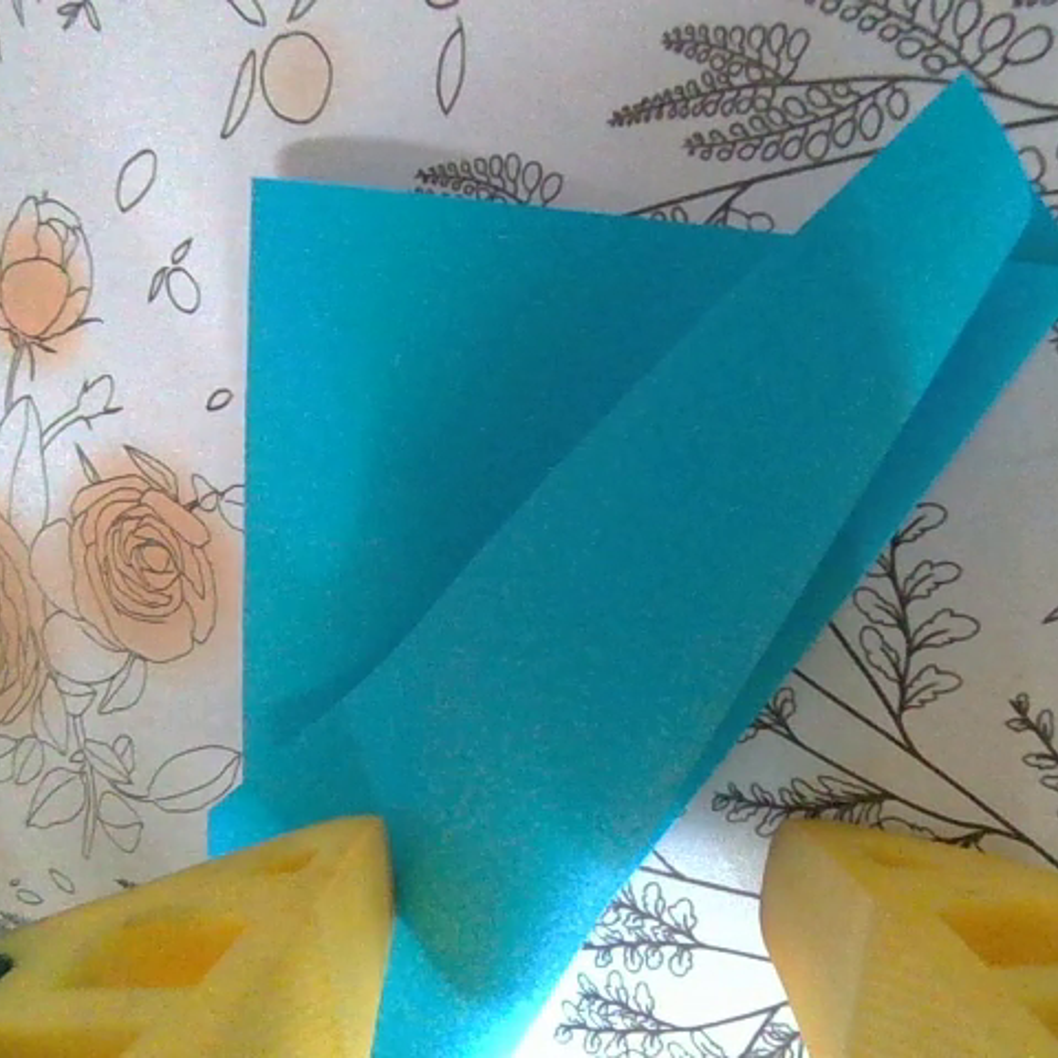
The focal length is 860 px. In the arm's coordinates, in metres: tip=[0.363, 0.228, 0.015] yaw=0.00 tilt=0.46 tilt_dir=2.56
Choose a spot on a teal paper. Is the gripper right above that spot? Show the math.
Teal paper: pixel (580, 463)
Spot straight below the gripper: (594, 856)
Offset right in the picture ≈ 0.001 m
Offset up in the picture ≈ 0.043 m
Picture right, in the arm's axes = (cos(yaw), sin(yaw)) = (cos(0.00), sin(0.00)) = (1.000, 0.000)
Picture up, in the arm's axes = (-sin(yaw), cos(yaw)) = (0.000, 1.000)
Move = offset right × picture right + offset up × picture up = 0.001 × (1.000, 0.000) + 0.043 × (0.000, 1.000) = (0.001, 0.043) m
New position = tip + move = (0.363, 0.228) + (0.001, 0.043) = (0.364, 0.271) m
Distance to move = √(0.001² + 0.043²) = 0.043 m
Lined up (within 0.02 m)? 0.043 ≥ 0.02, so no
